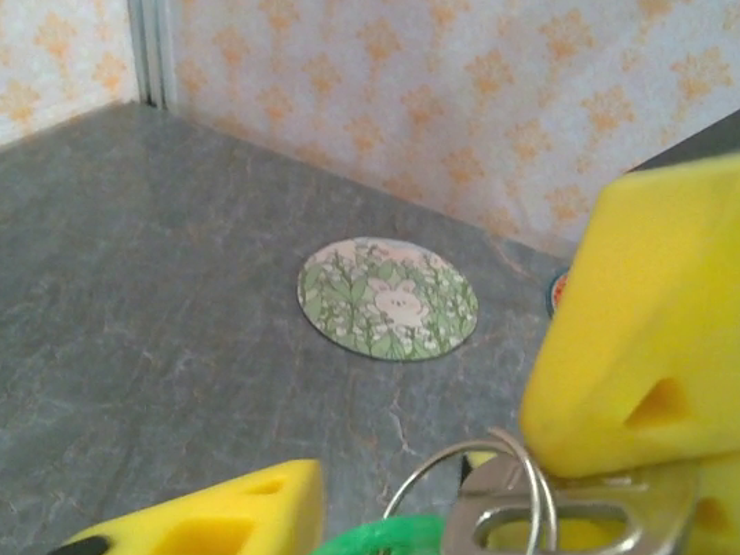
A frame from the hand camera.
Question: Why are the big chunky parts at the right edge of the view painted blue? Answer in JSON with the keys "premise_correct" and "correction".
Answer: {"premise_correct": false, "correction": "The big chunky parts at the right edge are yellow, not blue."}

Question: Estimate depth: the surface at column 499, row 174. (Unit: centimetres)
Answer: Looks like 69.5 cm.

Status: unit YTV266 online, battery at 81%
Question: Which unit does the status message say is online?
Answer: Unit YTV266

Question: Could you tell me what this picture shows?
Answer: A round coaster-like disc with a cartoon animal and green leaves lies on a grey marbled surface near a patterned wall, with yellow gripper parts and a metal ring in the foreground.

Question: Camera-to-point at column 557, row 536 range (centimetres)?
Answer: About 6.4 cm from the camera.

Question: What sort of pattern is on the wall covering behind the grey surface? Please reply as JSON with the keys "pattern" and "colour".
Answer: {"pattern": "repeating floral-looking motifs", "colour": "orange on a pale background"}

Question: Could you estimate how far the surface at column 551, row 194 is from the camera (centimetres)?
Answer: 68.2 cm from the camera.

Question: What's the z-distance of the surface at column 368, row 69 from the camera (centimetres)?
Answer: 69.2 cm from the camera.

